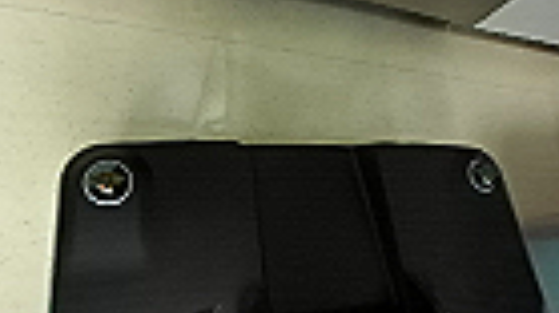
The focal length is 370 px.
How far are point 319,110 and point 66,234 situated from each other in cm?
60.6

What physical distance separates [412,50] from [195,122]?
0.62 metres

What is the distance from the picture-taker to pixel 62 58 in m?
0.72

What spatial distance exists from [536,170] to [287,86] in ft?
2.46

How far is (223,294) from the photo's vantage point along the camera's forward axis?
16.37 inches

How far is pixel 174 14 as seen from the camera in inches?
32.29

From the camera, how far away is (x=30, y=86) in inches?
27.21

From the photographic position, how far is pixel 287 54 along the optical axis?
881 mm

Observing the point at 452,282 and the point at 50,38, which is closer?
the point at 452,282

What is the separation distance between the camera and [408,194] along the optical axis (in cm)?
53.3

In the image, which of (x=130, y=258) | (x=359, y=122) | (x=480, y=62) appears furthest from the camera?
(x=480, y=62)

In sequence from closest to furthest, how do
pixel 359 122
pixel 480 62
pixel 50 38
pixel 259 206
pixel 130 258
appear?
pixel 130 258 < pixel 259 206 < pixel 50 38 < pixel 359 122 < pixel 480 62

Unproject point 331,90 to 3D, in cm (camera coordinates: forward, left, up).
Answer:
(89.2, -12.6, 16.0)

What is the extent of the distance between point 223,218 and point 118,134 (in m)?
0.38

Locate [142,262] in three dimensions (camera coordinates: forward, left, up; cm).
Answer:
(41.3, 15.7, -12.2)

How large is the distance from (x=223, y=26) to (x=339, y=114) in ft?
1.12

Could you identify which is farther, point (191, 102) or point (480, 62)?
point (480, 62)

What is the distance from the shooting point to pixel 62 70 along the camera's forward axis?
71.6 centimetres

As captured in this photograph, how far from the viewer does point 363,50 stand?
0.95 m

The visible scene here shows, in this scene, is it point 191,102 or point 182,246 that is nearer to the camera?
point 182,246

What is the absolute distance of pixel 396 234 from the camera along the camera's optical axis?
1.642 feet

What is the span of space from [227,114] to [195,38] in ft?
0.62

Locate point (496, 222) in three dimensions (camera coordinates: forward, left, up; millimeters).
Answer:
(561, -331, -102)
